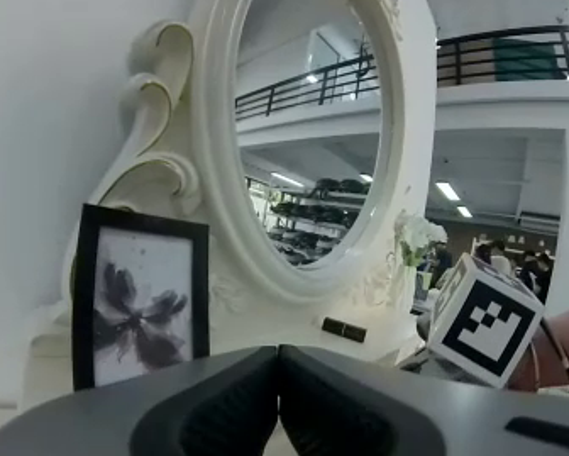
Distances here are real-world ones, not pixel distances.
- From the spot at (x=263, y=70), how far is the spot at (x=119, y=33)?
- 0.197 m
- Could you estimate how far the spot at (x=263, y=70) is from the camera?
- 0.334 m
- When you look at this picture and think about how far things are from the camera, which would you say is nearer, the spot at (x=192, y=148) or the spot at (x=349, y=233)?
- the spot at (x=192, y=148)
